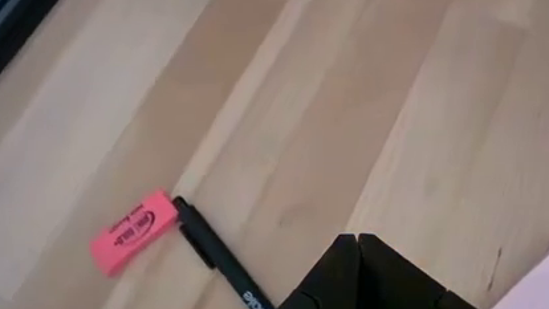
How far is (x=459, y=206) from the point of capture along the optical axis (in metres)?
0.211

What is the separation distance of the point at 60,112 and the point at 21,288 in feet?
0.344

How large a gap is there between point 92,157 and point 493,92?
231 millimetres

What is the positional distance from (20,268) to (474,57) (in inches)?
10.90

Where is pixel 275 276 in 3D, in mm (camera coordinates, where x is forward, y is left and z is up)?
(212, -1, -61)

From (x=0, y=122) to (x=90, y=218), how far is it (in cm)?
9.3

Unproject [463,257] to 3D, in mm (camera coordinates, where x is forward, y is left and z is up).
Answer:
(201, -92, -50)

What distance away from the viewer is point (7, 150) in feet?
0.874

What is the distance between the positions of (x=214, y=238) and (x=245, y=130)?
6.4 cm

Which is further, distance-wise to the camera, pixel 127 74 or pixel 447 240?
pixel 127 74

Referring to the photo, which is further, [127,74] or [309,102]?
[127,74]

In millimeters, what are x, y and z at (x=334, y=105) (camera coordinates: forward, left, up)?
(245, -35, 28)

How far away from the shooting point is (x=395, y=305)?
0.218 ft

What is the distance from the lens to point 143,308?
0.216 metres

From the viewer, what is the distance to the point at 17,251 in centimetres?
23.9

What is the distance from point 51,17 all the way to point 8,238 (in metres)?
0.150

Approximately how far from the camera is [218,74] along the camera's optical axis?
265 millimetres

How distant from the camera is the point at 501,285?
0.193m

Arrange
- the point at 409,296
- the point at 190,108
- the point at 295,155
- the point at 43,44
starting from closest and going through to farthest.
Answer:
the point at 409,296 < the point at 295,155 < the point at 190,108 < the point at 43,44

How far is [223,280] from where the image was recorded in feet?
0.706

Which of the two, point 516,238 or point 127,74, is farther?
point 127,74

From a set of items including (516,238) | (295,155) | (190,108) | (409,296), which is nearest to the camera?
(409,296)

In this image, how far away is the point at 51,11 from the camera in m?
0.306
